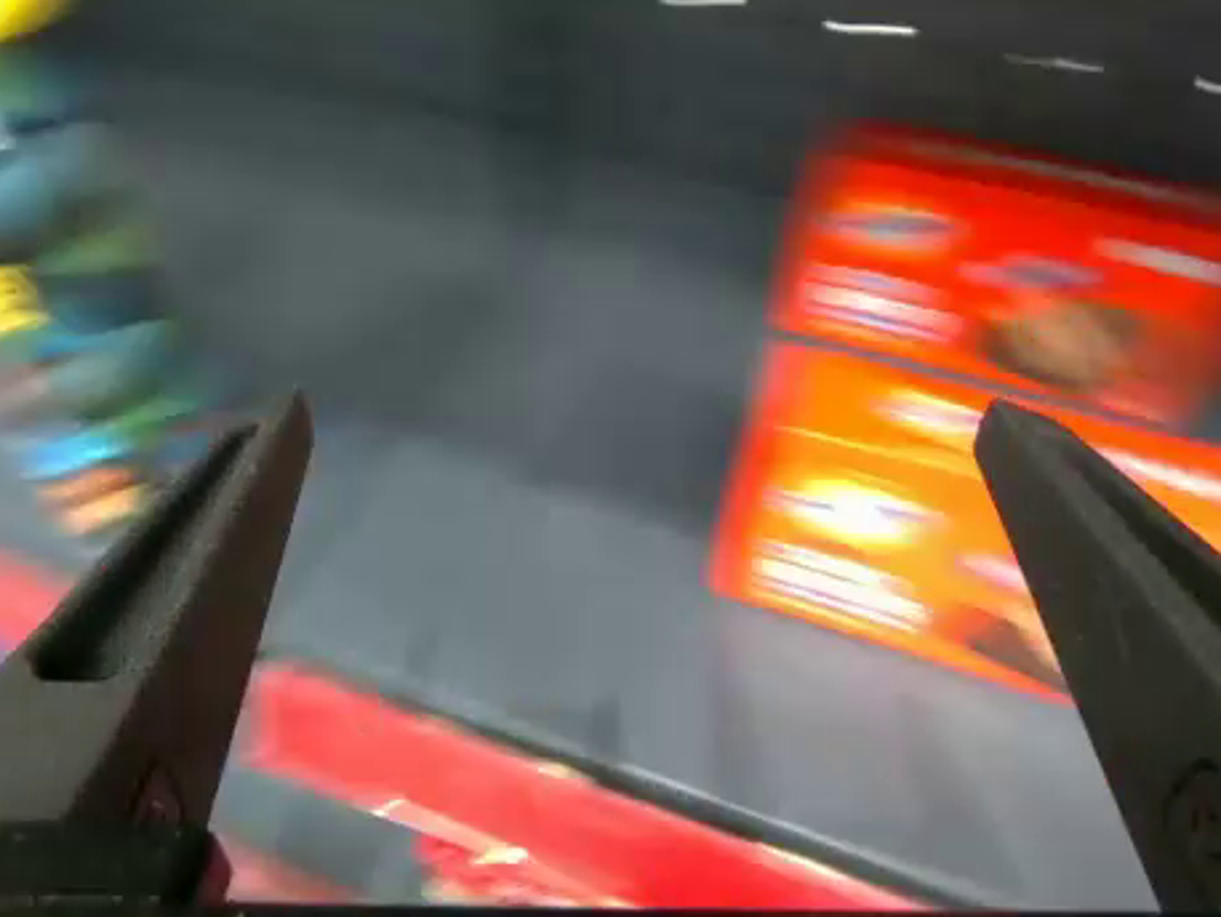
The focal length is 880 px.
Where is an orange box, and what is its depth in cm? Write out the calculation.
Pixel: (1062, 278)
Edges: (1013, 386), (1068, 166)
Apparent size = sqrt((1068 - 1013)**2 + (386 - 166)**2) = 227 px
Real size ~ 11.4 cm
Distance from the camera = focal length * real size / apparent size = 880 * 11.4 / 227 = 44.2 cm
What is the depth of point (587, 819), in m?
0.310
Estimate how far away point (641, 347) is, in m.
0.460
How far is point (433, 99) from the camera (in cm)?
49.0
